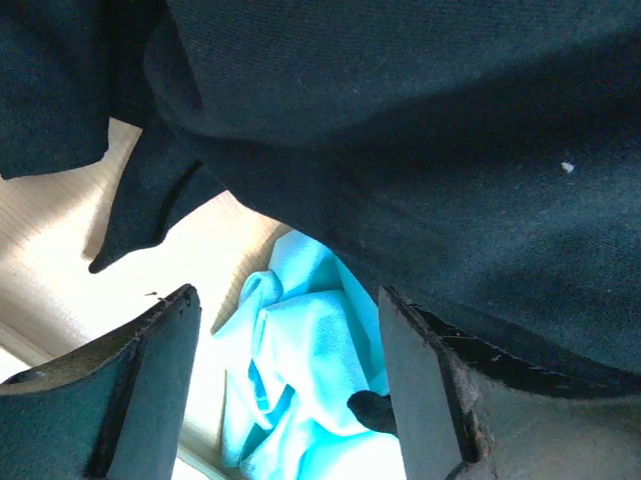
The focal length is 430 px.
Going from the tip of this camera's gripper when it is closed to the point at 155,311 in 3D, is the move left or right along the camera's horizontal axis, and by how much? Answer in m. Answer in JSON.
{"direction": "left", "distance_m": 0.032}

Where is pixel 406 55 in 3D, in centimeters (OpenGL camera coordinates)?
(1.6, 3.4, -8.0)

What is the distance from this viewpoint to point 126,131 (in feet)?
0.611

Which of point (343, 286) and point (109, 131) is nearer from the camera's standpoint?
point (109, 131)

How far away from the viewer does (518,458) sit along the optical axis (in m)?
0.064

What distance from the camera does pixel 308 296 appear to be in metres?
0.231

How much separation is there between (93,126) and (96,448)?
0.130 metres

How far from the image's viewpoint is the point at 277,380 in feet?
0.737

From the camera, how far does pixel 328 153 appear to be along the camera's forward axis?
0.134 m

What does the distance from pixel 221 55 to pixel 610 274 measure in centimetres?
10.1

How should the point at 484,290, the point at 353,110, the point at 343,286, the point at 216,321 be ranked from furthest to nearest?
the point at 343,286 → the point at 216,321 → the point at 484,290 → the point at 353,110

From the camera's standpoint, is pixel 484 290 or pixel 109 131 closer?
pixel 484 290

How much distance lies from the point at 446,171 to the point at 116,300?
0.161 meters

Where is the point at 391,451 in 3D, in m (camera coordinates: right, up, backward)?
(0.035, -0.108, -0.222)

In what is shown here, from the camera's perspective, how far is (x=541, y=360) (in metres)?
0.144

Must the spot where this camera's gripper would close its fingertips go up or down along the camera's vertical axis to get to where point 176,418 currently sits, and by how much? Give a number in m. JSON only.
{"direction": "down", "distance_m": 0.029}

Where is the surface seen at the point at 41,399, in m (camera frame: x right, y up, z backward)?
(-0.034, -0.019, -0.049)

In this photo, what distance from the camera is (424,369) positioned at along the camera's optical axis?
0.335 feet

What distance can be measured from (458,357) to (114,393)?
6.5 cm

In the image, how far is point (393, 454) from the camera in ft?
0.730

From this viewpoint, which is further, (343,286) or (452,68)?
(343,286)

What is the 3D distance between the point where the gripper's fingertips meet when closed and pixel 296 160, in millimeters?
46

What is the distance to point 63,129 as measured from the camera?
148mm

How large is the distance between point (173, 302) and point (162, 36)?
7.8 centimetres

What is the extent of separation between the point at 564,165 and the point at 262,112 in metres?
0.066

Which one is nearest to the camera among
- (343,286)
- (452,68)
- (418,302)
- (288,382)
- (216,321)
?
(452,68)

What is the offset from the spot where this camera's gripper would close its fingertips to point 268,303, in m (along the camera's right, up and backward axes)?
(-0.016, -0.014, -0.074)
